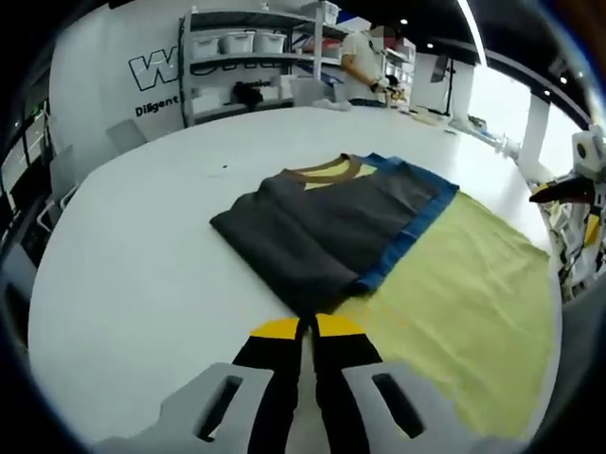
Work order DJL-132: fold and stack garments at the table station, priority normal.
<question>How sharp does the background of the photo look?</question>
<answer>Soft and somewhat blurry</answer>
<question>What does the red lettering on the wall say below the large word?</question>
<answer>The lettering is black rather than red, and the smaller word reads "Diligent".</answer>
<question>Answer this for the image: point <150, 295> closer to the camera than the person at <365, 63>? Return a boolean.</question>
<answer>true</answer>
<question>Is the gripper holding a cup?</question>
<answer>No, there is no cup in the gripper.</answer>
<question>In this image, is the garment at <327, 232> over 7.6 centimeters away from the camera? Return a boolean.</question>
<answer>true</answer>
<question>At what distance from the camera does point <331, 119> appear? Answer in a sentence.</question>
<answer>Point <331, 119> has a depth from the camera of 66.8 centimeters.</answer>
<question>Depth-wise, which is further back, point <422, 141> or point <248, 211>? Answer in a sentence.</question>
<answer>Between point <422, 141> and point <248, 211>, the object deeper in the scene is point <422, 141>.</answer>
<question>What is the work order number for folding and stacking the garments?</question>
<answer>The work order number is DJL-132.</answer>
